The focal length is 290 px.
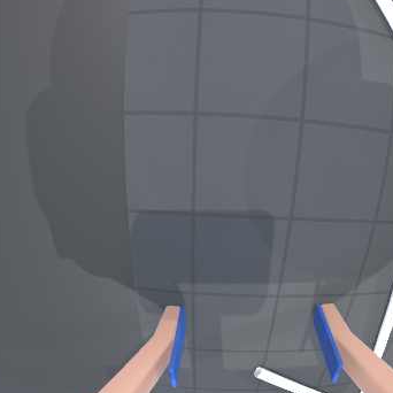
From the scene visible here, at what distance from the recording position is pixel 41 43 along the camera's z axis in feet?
0.276

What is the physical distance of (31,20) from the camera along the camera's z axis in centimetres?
8.2

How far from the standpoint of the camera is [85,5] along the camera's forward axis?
3.12 inches

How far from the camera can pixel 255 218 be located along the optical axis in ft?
0.317

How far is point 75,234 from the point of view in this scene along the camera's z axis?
0.350 ft

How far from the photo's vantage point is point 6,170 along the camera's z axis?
10.1 centimetres

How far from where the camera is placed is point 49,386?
14.9 cm

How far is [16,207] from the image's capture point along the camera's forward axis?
106 millimetres
